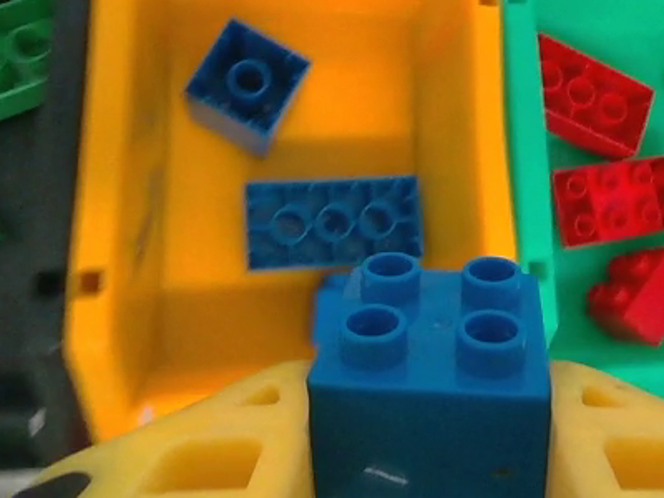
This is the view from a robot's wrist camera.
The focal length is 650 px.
Ignore everything else; how wide is the blue lego located at (x=243, y=88)? Roughly is fine.
Approx. 0.03 m.

From this vantage point, how far off is the blue square brick located at (x=427, y=380)? Roughly is fine.
Approx. 0.08 m.

How far off is the blue lego located at (x=243, y=88) from whoever took this picture? Roughly is fine.
Approx. 0.23 m.

